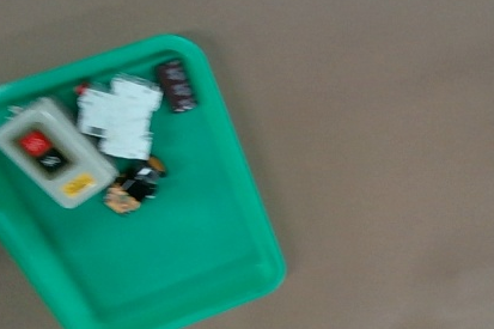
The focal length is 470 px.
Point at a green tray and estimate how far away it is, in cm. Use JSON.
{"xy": [122, 280], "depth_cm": 56.1}
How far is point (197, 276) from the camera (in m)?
0.586
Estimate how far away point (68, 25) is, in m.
0.438
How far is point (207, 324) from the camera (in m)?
0.623
